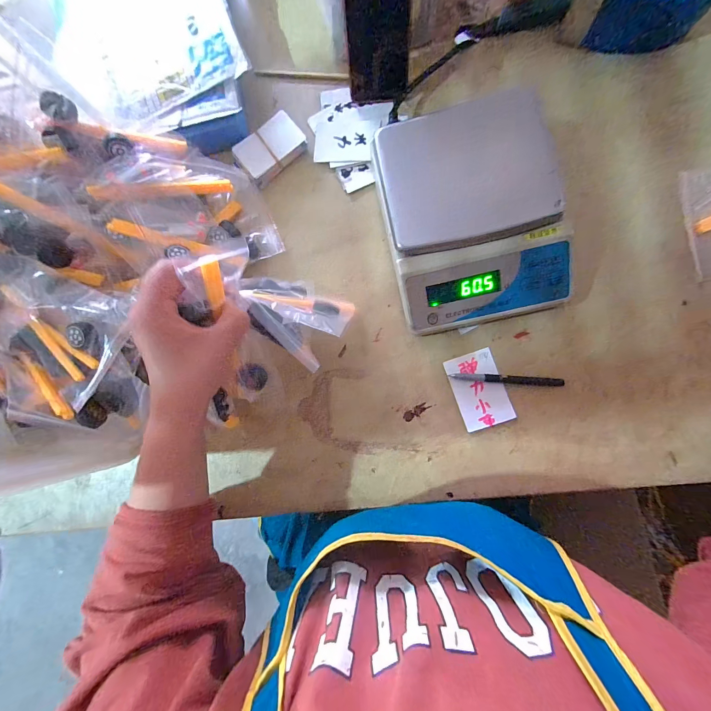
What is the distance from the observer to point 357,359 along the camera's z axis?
0.410 metres

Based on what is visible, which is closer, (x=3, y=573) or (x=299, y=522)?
(x=299, y=522)

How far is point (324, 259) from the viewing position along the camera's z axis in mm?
430

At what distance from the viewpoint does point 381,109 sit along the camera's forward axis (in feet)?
1.436

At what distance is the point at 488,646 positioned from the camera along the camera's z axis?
0.189 m

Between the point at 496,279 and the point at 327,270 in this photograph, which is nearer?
the point at 496,279

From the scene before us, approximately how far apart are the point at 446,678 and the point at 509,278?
13.58 inches

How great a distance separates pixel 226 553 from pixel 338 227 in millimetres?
1206

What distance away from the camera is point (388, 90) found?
42.4 centimetres

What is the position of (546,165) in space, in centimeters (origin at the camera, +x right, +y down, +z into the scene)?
(20.3, -20.2, 33.4)

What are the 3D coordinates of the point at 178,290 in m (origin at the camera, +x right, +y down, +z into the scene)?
(-0.142, -0.052, 0.252)

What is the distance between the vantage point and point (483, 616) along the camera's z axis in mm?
210

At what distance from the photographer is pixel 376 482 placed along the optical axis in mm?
390

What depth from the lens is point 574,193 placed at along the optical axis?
0.404m

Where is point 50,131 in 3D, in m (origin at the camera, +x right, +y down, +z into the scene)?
(-0.339, -0.249, 0.350)

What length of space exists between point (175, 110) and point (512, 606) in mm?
640

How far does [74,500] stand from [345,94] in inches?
26.93

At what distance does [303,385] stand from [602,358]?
0.368m

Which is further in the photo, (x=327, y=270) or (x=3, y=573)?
(x=3, y=573)

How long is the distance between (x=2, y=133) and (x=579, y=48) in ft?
2.329

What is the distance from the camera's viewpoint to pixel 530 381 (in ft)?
1.254

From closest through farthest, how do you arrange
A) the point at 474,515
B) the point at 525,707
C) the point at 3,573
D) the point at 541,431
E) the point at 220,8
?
the point at 525,707, the point at 474,515, the point at 541,431, the point at 220,8, the point at 3,573

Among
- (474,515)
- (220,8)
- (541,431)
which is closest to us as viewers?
(474,515)
